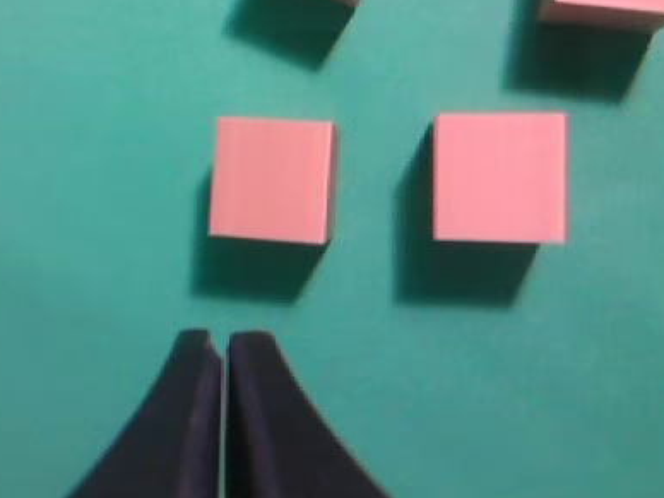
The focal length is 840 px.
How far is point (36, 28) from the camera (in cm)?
24.8
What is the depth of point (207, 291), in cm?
23.9
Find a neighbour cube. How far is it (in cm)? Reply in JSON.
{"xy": [500, 163], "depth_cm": 19.4}
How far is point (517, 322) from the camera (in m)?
0.222
